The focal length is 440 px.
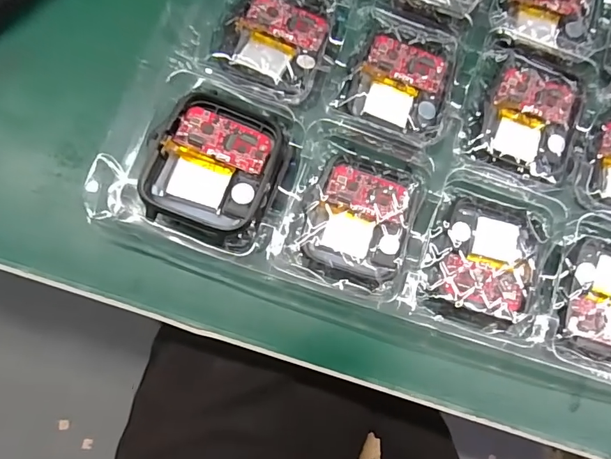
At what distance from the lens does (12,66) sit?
17.8 cm

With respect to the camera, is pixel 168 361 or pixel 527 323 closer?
pixel 527 323

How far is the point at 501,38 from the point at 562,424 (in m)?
0.148

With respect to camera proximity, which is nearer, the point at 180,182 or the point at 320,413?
the point at 180,182

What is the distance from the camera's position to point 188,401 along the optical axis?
0.239 m

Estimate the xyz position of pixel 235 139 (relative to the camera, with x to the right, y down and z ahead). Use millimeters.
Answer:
(-23, -30, 153)

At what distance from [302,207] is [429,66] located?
76 mm

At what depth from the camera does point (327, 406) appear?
9.56 inches

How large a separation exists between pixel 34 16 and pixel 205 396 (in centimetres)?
18.2

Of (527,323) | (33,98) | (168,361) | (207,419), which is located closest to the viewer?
(527,323)

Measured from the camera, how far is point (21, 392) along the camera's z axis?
81.9 cm

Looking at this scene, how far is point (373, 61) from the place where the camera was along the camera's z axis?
6.71 inches

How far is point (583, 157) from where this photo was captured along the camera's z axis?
15.8cm

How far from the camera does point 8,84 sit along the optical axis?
0.577ft

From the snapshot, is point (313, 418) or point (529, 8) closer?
point (529, 8)

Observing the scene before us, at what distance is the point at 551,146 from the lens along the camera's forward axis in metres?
0.162

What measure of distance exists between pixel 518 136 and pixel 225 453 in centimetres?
20.1

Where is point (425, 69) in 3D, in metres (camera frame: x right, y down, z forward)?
(0.047, -0.063, 0.171)

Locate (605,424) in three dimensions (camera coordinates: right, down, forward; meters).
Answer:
(0.113, 0.073, 0.152)

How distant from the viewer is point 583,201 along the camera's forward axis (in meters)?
0.154

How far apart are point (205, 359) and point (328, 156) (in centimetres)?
13.7

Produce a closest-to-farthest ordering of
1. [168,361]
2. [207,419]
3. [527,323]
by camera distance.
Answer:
[527,323], [207,419], [168,361]

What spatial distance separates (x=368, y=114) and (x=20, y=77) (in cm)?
12.9
